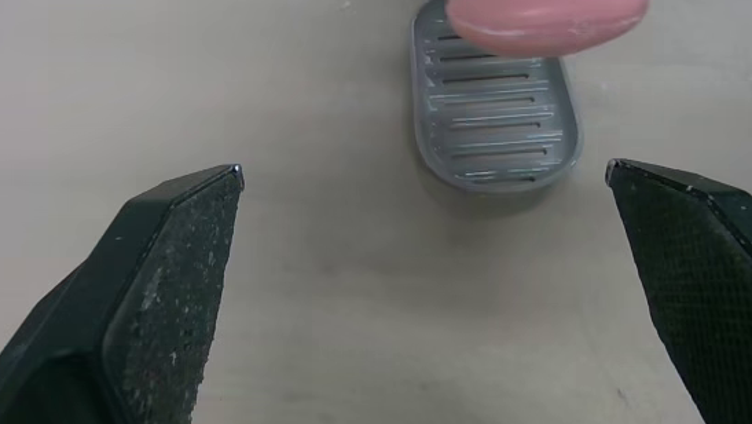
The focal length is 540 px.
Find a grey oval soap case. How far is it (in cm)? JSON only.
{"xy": [496, 114], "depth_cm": 19.2}
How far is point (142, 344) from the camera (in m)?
0.062
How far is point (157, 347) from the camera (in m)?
0.065
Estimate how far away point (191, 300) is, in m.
0.075
